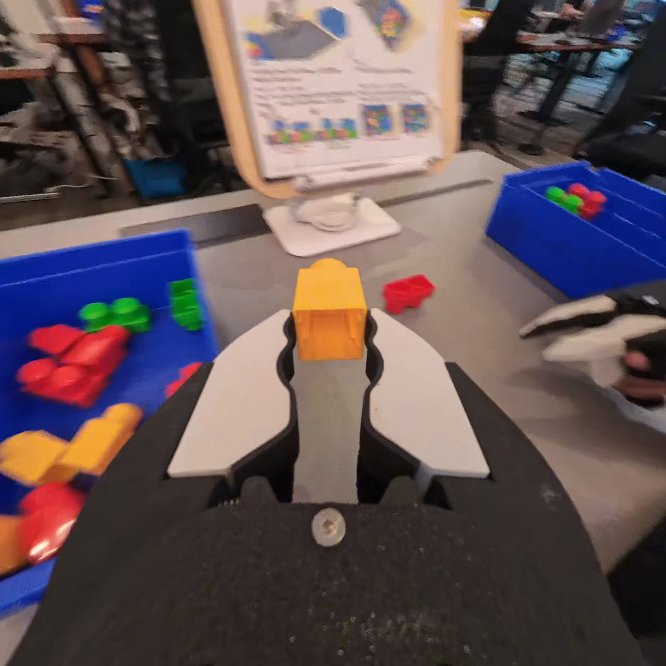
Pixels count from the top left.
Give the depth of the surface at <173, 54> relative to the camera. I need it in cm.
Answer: 123.5 cm, roughly.
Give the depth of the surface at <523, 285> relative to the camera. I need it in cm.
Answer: 44.9 cm, roughly.
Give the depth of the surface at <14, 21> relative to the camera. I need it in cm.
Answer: 264.8 cm, roughly.
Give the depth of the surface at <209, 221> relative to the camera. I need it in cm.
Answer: 52.7 cm, roughly.
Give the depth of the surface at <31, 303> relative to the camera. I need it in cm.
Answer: 31.5 cm, roughly.
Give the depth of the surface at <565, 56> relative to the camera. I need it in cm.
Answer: 295.2 cm, roughly.
